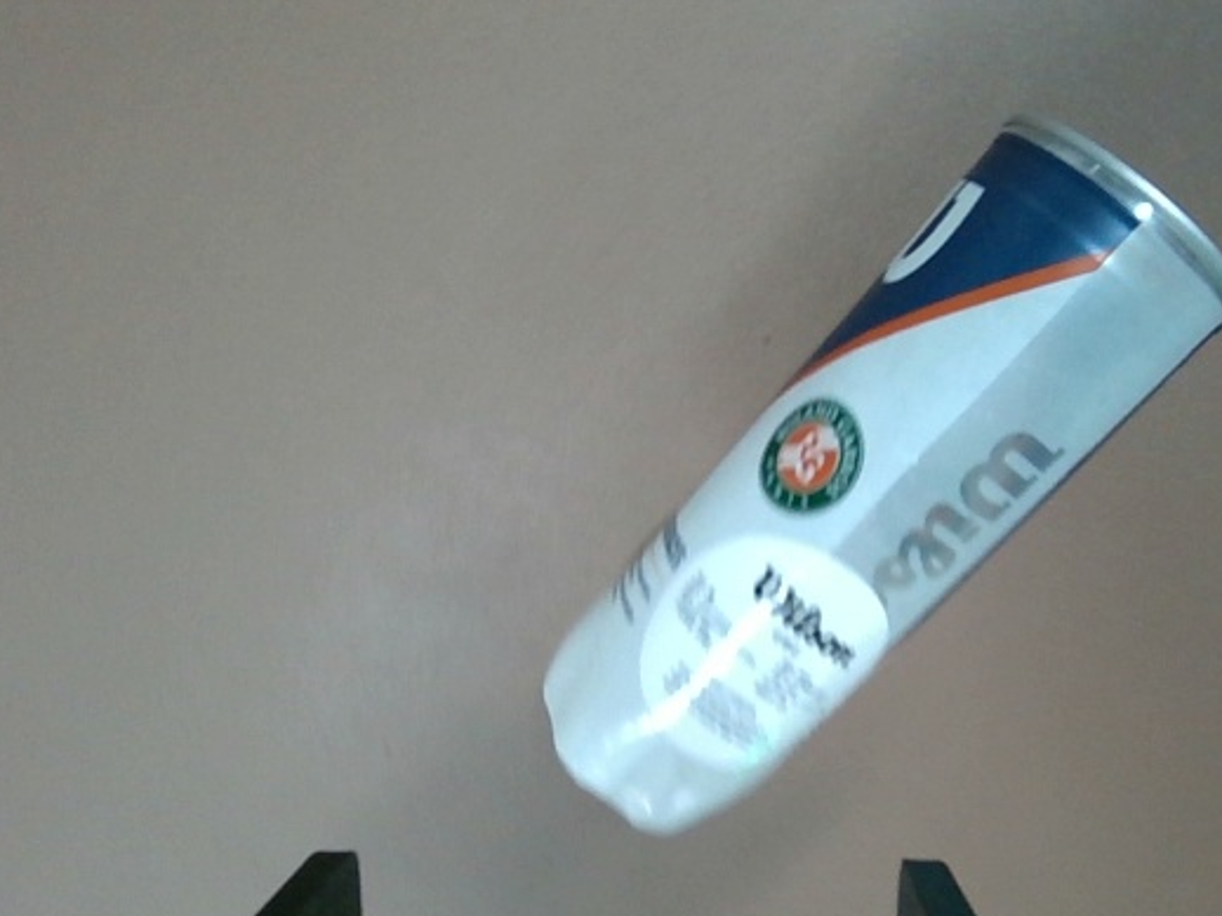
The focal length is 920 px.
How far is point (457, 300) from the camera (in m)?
0.295
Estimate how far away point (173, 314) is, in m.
0.307
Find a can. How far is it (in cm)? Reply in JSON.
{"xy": [1060, 286], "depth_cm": 18.6}
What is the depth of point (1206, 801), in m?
0.332
